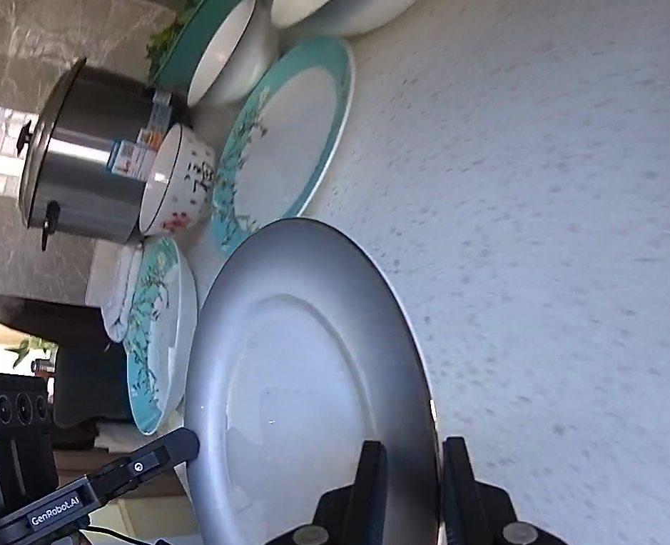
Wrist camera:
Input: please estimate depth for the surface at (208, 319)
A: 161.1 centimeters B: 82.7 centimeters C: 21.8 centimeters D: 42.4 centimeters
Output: C
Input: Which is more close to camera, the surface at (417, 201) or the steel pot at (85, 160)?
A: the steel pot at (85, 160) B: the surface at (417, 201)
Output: B
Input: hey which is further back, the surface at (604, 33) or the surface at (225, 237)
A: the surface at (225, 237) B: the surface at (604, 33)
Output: A
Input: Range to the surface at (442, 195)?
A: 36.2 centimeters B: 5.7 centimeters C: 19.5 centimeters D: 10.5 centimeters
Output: C
